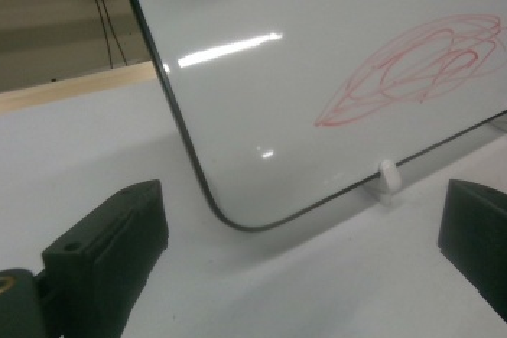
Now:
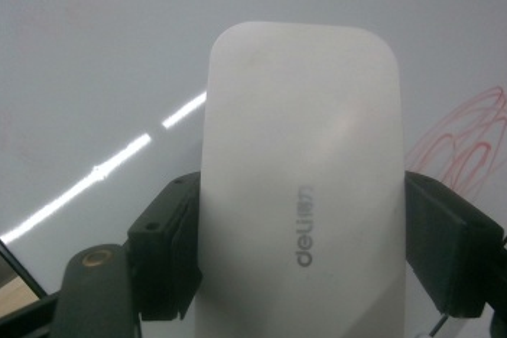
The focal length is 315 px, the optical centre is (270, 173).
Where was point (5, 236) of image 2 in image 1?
out of view
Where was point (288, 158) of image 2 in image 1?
out of view
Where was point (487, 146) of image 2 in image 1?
[475, 56]
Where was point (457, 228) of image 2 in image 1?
on the gripper
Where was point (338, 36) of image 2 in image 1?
out of view
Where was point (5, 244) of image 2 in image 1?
out of view
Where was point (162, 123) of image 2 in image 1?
out of view
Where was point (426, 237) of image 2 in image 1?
on the gripper
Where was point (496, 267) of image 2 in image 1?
on the gripper
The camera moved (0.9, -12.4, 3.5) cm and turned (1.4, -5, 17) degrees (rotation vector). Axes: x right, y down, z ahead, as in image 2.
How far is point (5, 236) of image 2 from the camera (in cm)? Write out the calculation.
Match in image 1: out of view, so can't triangulate
Depth by eye ≈ 12.9 cm
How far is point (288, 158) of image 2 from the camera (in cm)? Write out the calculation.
Match in image 1: out of view, so can't triangulate
Depth by eye ≈ 9.1 cm
